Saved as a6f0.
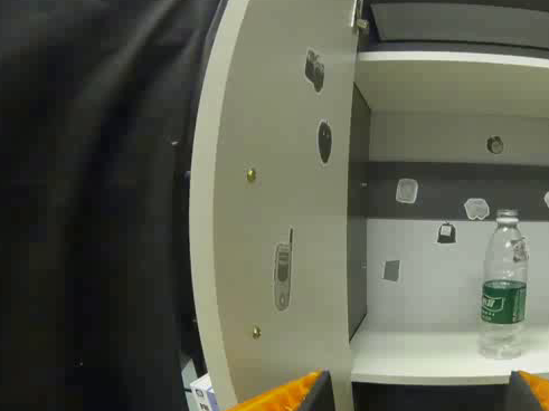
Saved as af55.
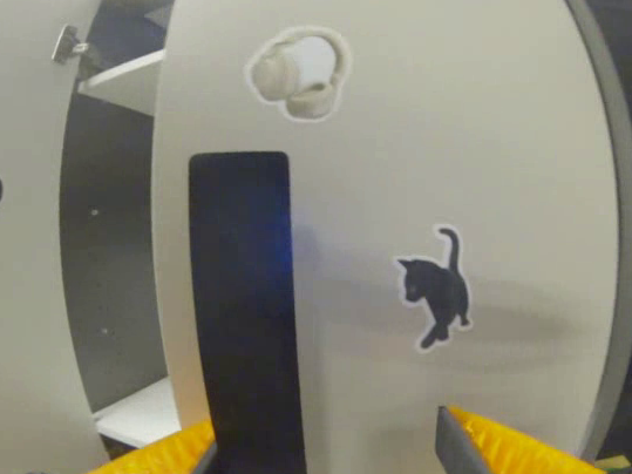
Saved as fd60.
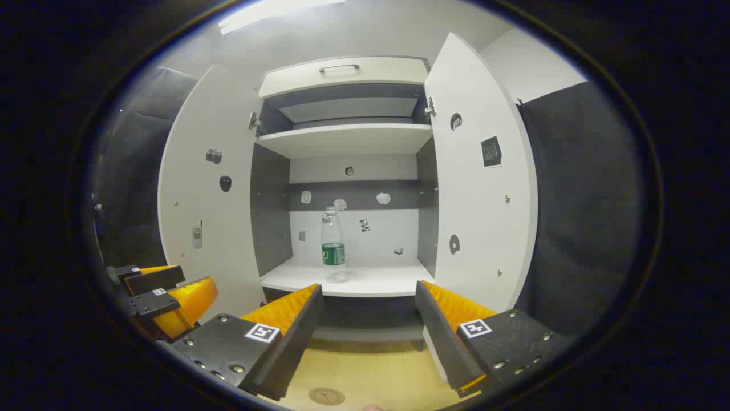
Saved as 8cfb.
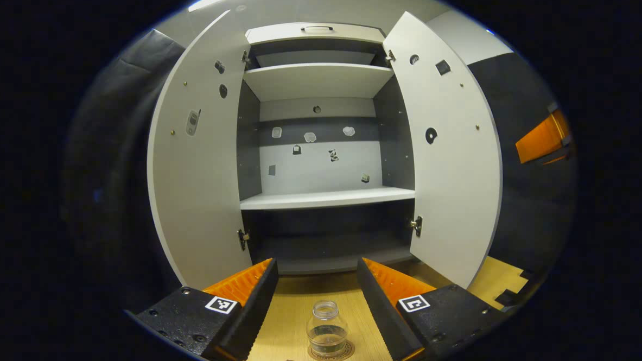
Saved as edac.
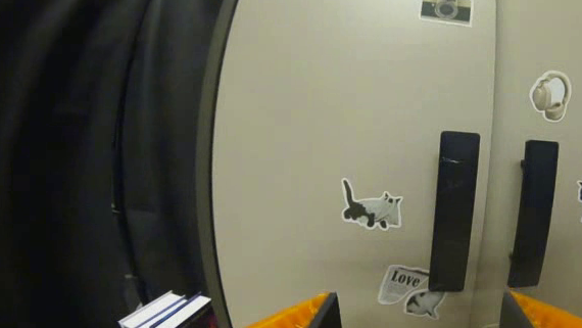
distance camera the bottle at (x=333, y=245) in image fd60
483 millimeters
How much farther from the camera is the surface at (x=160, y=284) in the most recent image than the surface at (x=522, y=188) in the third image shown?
570 millimeters
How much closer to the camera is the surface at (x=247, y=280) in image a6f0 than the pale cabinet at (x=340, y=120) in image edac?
69 millimeters
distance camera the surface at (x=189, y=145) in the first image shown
789 millimeters
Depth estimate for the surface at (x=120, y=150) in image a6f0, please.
674 millimeters
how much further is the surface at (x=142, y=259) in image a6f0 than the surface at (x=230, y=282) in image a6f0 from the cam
554 millimeters
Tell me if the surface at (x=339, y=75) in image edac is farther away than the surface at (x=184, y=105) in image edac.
no
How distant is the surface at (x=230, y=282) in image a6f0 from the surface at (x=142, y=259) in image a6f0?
621 millimeters
